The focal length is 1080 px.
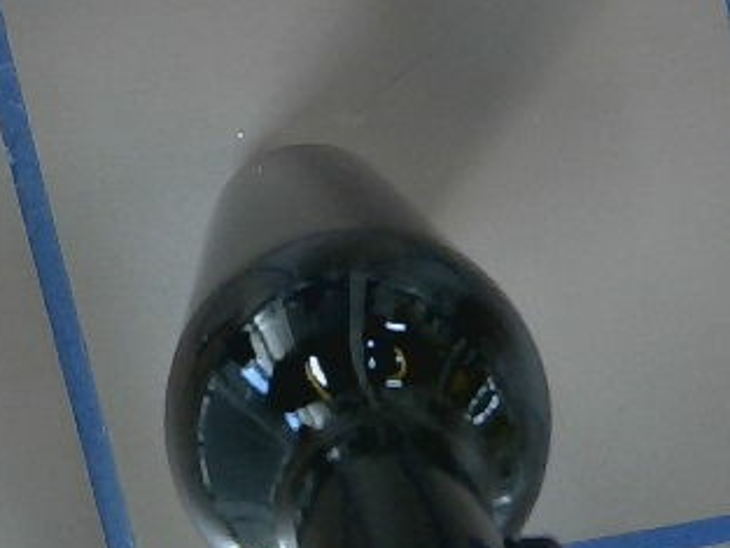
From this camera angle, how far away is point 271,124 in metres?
0.355

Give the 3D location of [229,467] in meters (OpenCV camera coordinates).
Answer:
(-0.024, 0.034, 0.192)

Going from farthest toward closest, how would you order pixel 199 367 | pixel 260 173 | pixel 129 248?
pixel 129 248, pixel 260 173, pixel 199 367

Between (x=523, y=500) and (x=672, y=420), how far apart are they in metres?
0.194

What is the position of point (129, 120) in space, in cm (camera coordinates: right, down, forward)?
(-7.9, -5.1, 35.5)

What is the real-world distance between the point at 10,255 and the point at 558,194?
0.187 m

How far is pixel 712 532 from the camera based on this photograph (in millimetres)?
384

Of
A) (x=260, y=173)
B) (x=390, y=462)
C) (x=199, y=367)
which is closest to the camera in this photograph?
(x=390, y=462)

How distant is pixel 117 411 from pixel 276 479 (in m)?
0.205

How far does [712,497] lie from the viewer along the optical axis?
38.1 centimetres

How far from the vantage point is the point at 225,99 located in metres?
0.354

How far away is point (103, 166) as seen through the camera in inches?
14.13

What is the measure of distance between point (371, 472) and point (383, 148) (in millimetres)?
209

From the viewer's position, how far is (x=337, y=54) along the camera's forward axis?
350mm

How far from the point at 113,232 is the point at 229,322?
180mm

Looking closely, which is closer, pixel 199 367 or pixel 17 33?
pixel 199 367

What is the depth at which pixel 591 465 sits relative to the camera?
14.94 inches

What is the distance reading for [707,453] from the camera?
1.240 ft

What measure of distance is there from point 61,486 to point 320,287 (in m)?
0.227

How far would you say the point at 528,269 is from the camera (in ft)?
1.197

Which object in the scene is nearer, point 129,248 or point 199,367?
point 199,367

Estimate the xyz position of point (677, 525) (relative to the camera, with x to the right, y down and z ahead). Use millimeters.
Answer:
(108, 87, 384)

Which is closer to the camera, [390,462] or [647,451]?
[390,462]
